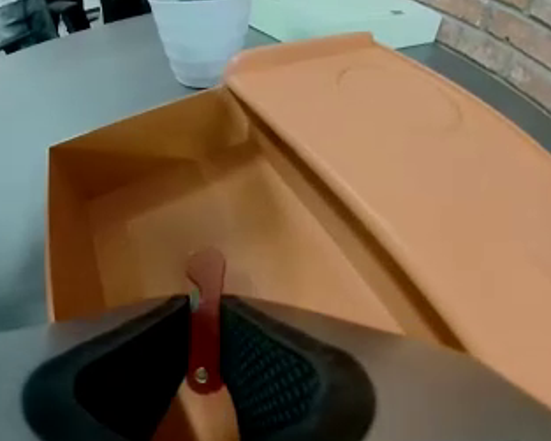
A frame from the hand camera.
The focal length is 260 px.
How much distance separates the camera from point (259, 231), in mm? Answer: 173
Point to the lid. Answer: (444, 181)
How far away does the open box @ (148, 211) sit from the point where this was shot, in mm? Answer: 168
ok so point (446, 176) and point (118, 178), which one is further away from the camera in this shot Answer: point (118, 178)
